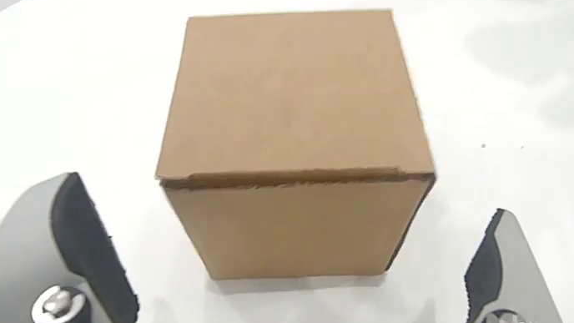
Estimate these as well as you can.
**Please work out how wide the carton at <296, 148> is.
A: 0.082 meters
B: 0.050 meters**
A

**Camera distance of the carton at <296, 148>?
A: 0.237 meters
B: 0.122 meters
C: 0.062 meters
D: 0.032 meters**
B

